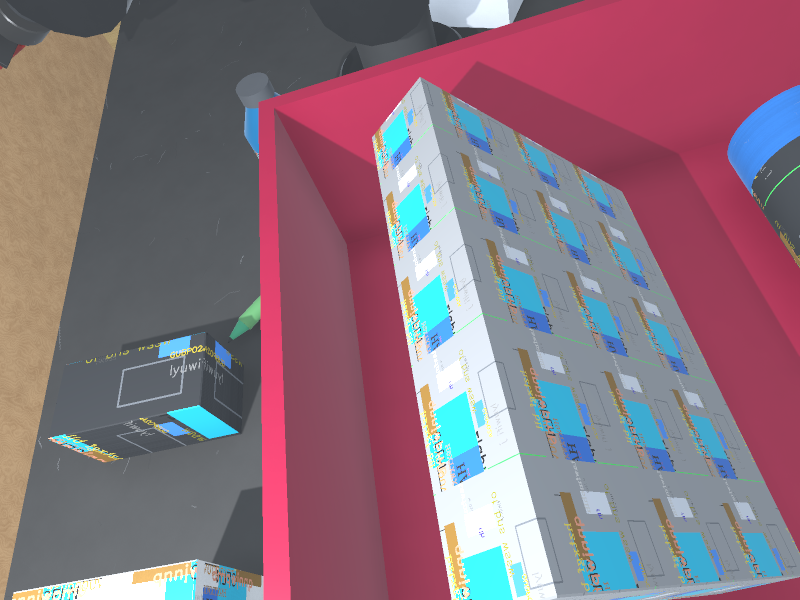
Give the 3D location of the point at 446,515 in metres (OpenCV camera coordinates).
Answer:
(0.020, 0.092, 0.244)

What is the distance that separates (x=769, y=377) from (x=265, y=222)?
35.7 cm

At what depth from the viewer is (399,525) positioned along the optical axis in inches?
15.97

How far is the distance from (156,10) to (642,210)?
0.81m

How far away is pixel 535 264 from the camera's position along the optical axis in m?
0.31

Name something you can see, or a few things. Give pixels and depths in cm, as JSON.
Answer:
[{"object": "box", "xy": [149, 399], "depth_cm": 43.5}]

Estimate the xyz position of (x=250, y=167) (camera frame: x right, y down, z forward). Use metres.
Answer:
(-0.169, -0.150, 0.648)

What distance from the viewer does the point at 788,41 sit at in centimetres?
42.9

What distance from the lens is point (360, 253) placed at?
21.31 inches

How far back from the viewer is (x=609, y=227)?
0.41 m

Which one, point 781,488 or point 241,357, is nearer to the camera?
point 781,488

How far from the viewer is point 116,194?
0.68m

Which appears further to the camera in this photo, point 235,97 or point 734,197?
point 235,97

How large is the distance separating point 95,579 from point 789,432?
0.42 meters

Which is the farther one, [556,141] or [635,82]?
[556,141]

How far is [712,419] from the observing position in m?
0.34

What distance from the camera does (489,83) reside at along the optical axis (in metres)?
0.42

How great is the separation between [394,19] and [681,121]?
268 mm
